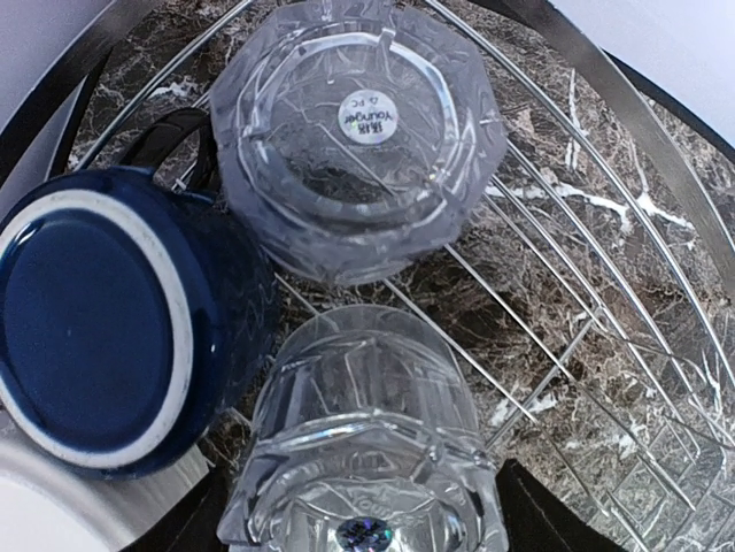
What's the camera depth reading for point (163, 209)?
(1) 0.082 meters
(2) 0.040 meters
1
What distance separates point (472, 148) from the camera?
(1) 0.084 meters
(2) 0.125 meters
1
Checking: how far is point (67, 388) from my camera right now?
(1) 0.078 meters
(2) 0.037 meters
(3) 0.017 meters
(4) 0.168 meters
1
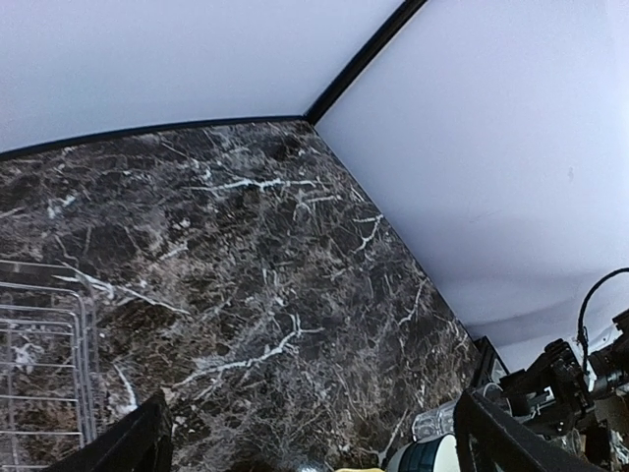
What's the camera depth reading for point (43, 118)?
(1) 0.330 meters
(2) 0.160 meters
1
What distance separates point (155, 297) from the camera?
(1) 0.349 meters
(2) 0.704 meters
1
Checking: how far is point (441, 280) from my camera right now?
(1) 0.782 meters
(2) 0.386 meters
1
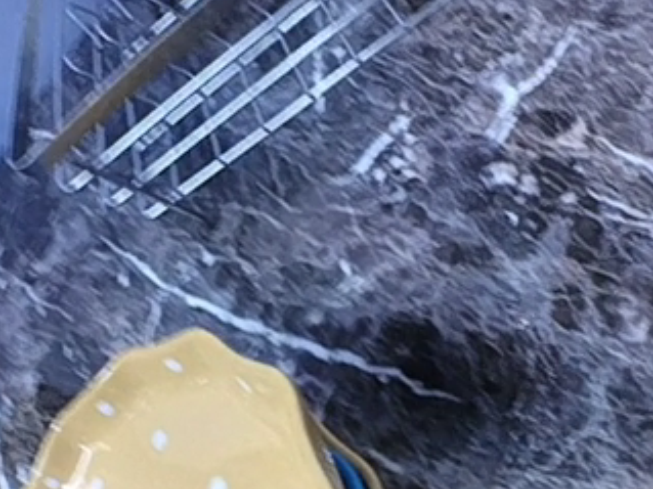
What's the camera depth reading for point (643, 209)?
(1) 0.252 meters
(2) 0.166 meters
1
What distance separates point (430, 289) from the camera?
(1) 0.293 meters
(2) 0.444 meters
1
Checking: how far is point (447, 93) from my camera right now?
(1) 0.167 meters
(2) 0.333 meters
2
